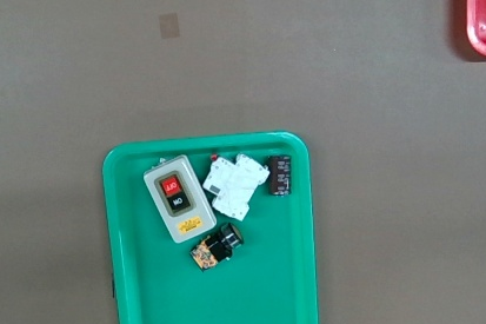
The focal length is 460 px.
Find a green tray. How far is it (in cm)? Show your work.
Pixel: (238, 319)
Edge pixels: (114, 267), (313, 250)
Span in the image = √((313 − 114)² + (267 − 250)²) = 200 px
Real span ≈ 26.2 cm
Distance = focal length × real span / span in the image = 460 × 26.2 / 200 = 60.3 cm
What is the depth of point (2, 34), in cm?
58.1
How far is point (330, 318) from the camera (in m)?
0.639
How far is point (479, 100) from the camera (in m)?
0.602
